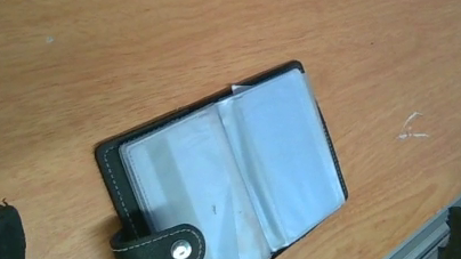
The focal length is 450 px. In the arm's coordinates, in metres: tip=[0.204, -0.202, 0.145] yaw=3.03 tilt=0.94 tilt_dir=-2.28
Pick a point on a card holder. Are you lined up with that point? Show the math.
Card holder: at (220, 183)
Going straight down, the gripper lands at: (46, 213)
Offset right in the image ~ 0.088 m
Offset up in the image ~ 0.016 m
Image right, in the arm's axes = (cos(yaw), sin(yaw)) = (cos(3.03), sin(3.03)) = (-0.994, 0.111)
Image up, in the arm's axes = (-sin(yaw), cos(yaw)) = (-0.111, -0.994)
Move = offset right * image right + offset up * image up = 0.088 * (-0.994, 0.111) + 0.016 * (-0.111, -0.994) = (-0.089, -0.006) m
Goal = tip + move = (0.204, -0.202) + (-0.089, -0.006) = (0.115, -0.208) m
Length of the move = sqrt((-0.089)**2 + (-0.006)**2) = 0.089 m
Lined up (within 0.02 m)? 0.089 >= 0.02, so no
